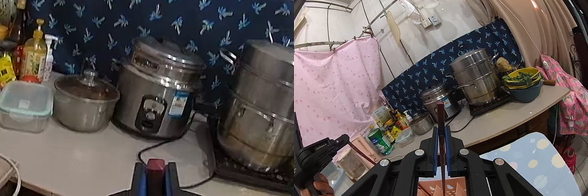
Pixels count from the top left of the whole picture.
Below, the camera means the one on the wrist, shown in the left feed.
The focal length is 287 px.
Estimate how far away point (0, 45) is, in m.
0.777
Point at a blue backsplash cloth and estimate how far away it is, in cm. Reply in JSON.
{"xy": [201, 3], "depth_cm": 94.9}
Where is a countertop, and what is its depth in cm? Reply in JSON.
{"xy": [80, 162], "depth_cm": 64.1}
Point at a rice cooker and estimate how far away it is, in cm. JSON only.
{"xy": [160, 92], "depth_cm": 76.9}
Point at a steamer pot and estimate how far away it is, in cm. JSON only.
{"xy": [276, 110], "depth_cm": 66.5}
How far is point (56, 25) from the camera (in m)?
1.063
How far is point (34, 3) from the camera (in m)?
1.013
